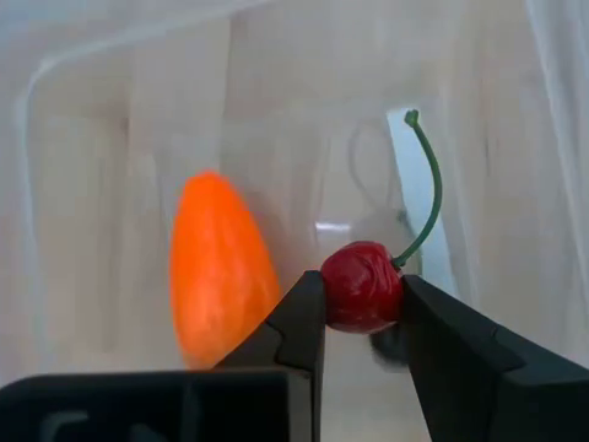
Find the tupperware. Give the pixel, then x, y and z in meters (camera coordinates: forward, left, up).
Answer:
(4, 146), at (0.202, 0.140, 0.036)

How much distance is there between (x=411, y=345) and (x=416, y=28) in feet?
0.400

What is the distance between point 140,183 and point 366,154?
100 millimetres

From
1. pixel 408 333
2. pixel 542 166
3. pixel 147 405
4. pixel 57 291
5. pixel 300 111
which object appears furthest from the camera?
pixel 57 291

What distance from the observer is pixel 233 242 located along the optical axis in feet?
0.428

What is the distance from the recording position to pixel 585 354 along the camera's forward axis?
133 millimetres

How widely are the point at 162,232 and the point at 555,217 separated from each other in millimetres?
157

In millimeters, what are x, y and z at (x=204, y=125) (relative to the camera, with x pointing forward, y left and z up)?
(174, 38, 41)

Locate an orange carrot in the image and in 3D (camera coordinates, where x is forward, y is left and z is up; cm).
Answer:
(219,276), at (12.6, 2.3, -1.7)

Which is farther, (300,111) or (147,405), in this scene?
(300,111)

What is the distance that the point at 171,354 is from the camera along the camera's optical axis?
6.81 inches

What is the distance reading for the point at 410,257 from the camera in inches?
5.82

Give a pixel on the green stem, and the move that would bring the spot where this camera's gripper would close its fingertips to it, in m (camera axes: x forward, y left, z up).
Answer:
(437,187), offset (0.039, -0.036, 0.032)

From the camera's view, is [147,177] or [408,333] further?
[147,177]

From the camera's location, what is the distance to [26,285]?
0.195 meters

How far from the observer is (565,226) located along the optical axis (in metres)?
0.137

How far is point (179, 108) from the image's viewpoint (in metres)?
0.177

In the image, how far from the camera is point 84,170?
189mm

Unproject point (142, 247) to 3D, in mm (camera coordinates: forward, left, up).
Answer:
(179, 66, -12)

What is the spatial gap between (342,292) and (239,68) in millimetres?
112

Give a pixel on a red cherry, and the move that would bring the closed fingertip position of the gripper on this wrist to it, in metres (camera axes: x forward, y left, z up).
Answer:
(361,286), offset (-0.003, 0.000, 0.002)
